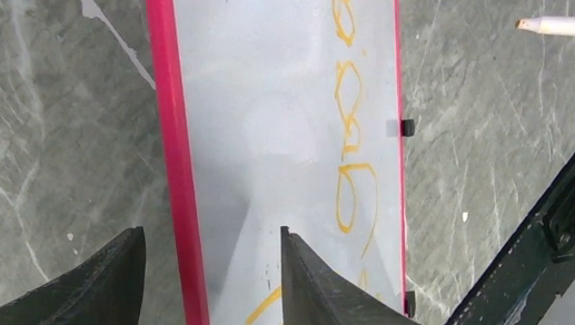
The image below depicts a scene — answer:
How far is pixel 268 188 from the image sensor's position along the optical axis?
0.600ft

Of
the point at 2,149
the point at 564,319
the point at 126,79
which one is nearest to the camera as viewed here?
the point at 2,149

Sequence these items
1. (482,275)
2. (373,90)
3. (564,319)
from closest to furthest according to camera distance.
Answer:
(373,90) → (482,275) → (564,319)

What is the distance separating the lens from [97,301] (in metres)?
0.09

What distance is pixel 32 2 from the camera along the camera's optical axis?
0.25m

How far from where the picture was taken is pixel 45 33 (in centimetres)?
25.8

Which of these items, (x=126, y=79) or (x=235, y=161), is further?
(x=126, y=79)

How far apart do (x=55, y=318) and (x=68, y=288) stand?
0.053 ft

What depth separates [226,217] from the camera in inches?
6.14

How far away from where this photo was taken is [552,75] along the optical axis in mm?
544

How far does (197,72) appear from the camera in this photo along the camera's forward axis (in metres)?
0.14

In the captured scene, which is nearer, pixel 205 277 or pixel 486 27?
pixel 205 277

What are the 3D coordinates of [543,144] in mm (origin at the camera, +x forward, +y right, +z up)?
(550, 273, 19)

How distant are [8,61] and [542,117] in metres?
0.51

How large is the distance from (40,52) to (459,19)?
0.35 meters

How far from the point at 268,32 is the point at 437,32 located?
0.973ft

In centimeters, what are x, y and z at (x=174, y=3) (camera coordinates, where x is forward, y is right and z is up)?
(13.2, -3.2, 4.4)

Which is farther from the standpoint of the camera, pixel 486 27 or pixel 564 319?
pixel 564 319

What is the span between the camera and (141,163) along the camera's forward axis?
297mm

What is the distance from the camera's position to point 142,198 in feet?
0.98

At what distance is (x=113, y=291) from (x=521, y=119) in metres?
0.51

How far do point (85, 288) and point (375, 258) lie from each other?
254 mm

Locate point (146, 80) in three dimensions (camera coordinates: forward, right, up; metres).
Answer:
(0.293, -0.088, 0.051)
